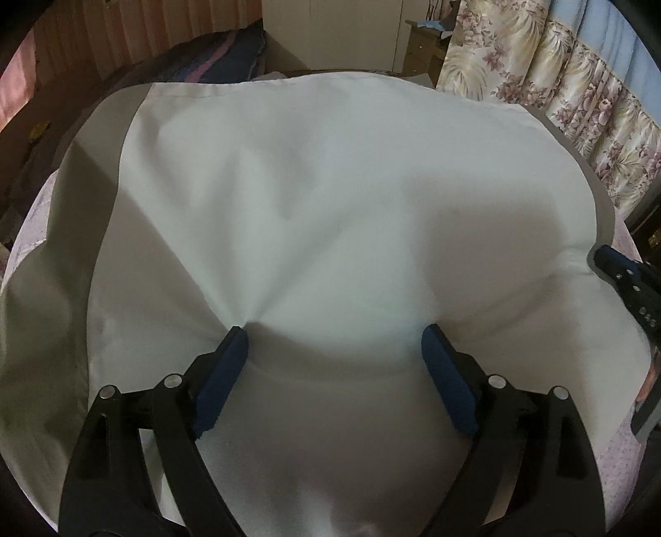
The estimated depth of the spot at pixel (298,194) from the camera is 4.9 in.
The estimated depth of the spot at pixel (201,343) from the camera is 4.3 in.
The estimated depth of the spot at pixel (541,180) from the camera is 5.5 in.
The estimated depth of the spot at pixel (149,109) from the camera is 4.8 in.
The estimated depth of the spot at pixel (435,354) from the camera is 3.9 in.
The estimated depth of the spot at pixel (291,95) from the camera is 5.7 in.
